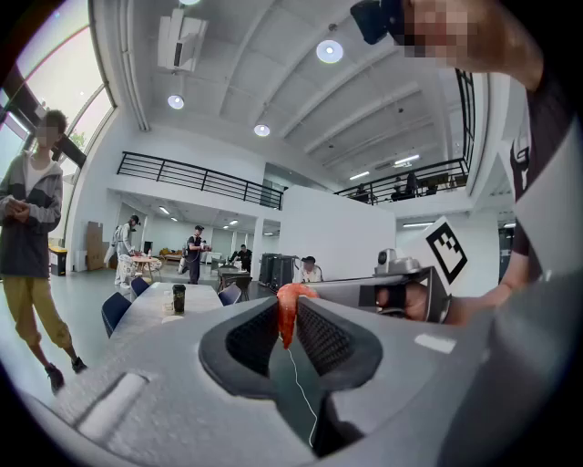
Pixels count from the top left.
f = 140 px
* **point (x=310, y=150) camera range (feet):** 20
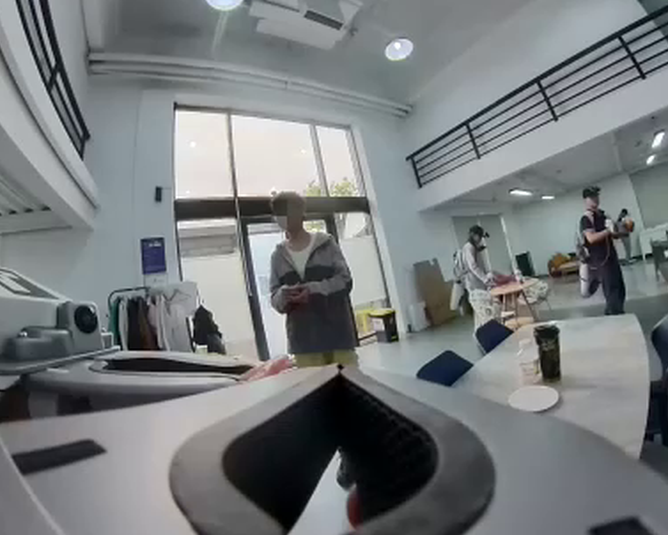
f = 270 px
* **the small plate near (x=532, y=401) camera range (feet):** 2
